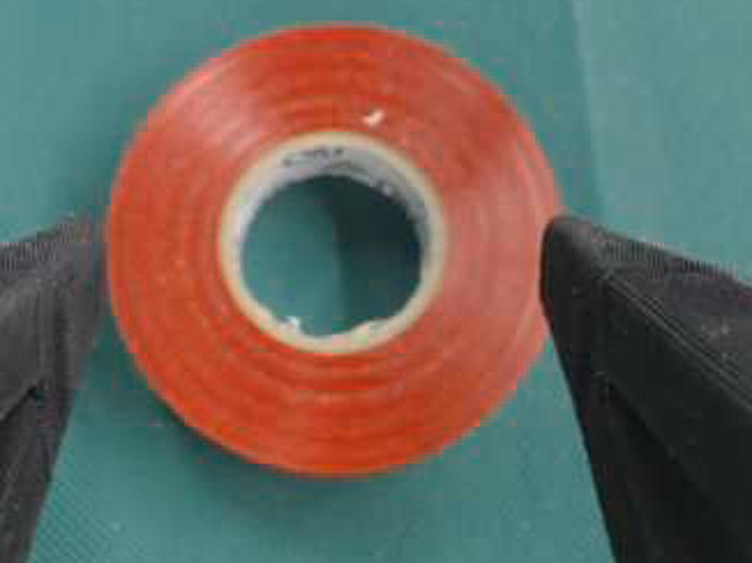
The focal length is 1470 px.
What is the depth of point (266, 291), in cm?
25.0
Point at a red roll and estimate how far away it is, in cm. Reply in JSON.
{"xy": [374, 107], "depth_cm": 24.0}
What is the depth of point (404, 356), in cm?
23.0
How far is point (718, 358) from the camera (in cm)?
10.9
